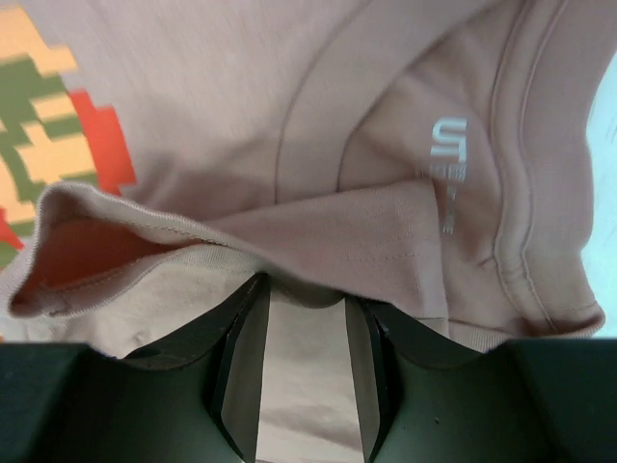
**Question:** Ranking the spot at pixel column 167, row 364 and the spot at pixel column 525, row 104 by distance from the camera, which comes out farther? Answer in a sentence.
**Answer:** Out of the spot at pixel column 167, row 364 and the spot at pixel column 525, row 104, the one further from the camera is the spot at pixel column 525, row 104.

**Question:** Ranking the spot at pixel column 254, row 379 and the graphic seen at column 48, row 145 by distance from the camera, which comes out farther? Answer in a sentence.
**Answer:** Out of the spot at pixel column 254, row 379 and the graphic seen at column 48, row 145, the one further from the camera is the graphic seen at column 48, row 145.

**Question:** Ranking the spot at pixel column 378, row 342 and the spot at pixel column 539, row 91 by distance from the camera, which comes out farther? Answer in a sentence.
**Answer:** Out of the spot at pixel column 378, row 342 and the spot at pixel column 539, row 91, the one further from the camera is the spot at pixel column 539, row 91.

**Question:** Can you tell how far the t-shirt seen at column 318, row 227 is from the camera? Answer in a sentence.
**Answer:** The camera sees the t-shirt seen at column 318, row 227 at a depth of 13.5 cm.

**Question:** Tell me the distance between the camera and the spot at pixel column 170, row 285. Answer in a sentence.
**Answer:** The scene depth at the spot at pixel column 170, row 285 is 15.3 cm.

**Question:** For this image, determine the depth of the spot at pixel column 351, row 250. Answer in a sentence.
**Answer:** The camera is separated from the spot at pixel column 351, row 250 by 13.4 cm.

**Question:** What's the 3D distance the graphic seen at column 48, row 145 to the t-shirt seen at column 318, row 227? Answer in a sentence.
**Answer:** Measured in 3D, the distance from the graphic seen at column 48, row 145 to the t-shirt seen at column 318, row 227 is 10.4 cm.

